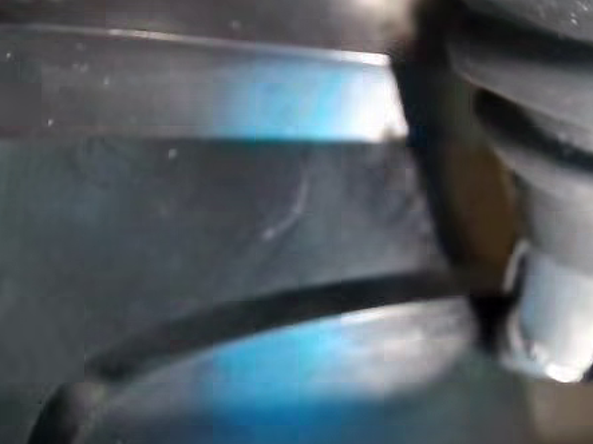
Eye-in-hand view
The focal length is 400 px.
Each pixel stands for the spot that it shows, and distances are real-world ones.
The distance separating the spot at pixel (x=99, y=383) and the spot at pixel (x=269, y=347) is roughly 2.2 inches.
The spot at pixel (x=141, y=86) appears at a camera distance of 4.3 inches.
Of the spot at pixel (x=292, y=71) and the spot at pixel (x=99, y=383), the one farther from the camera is the spot at pixel (x=99, y=383).
